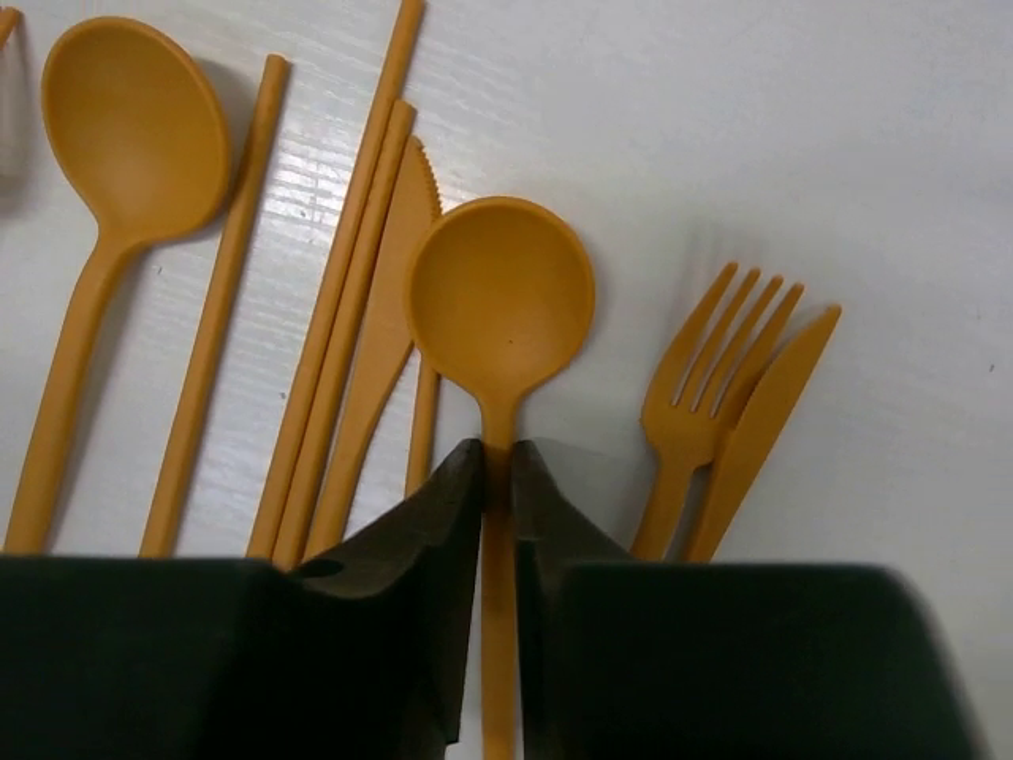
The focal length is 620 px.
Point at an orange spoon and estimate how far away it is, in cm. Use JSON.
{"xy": [499, 301], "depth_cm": 13.9}
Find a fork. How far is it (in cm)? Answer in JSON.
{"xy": [713, 364], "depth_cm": 14.6}
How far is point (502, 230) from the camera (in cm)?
13.4
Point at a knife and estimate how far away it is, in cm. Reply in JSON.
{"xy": [768, 404], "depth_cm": 14.6}
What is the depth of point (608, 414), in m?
0.150
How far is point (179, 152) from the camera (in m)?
0.132
